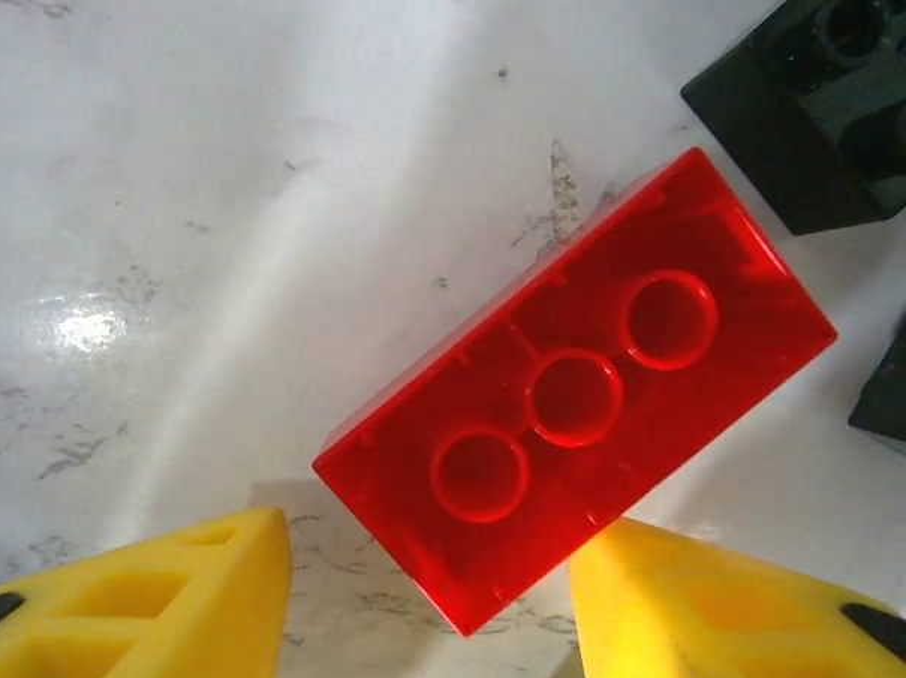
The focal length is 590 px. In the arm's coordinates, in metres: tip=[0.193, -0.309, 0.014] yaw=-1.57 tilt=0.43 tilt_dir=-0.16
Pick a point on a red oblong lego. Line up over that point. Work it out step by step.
Red oblong lego: pixel (577, 397)
Going straight down, the gripper lands at: (430, 539)
Offset right in the image ≈ 0.018 m
Offset up in the image ≈ 0.026 m
Image right, in the arm's axes = (cos(yaw), sin(yaw)) = (cos(-1.57), sin(-1.57)) = (0.001, -1.000)
Image up, in the arm's axes = (-sin(yaw), cos(yaw)) = (1.000, 0.001)
Move = offset right * image right + offset up * image up = 0.018 * (0.001, -1.000) + 0.026 * (1.000, 0.001) = (0.026, -0.018) m
Goal = tip + move = (0.193, -0.309) + (0.026, -0.018) = (0.219, -0.327) m
Distance to move = sqrt(0.026^2 + (-0.018)^2) = 0.032 m
Lined up already (within 0.02 m)? 0.032 >= 0.02, so no
